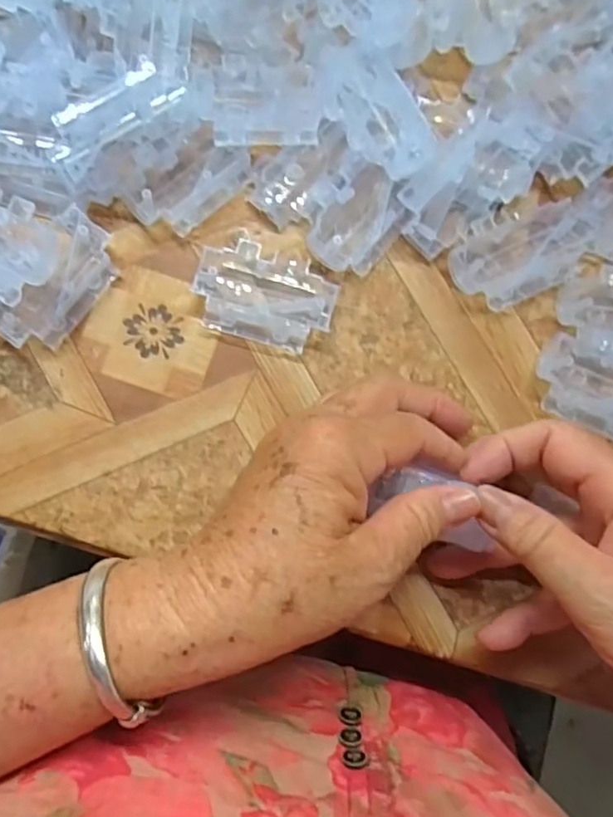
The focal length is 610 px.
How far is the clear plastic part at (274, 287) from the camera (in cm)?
29.7
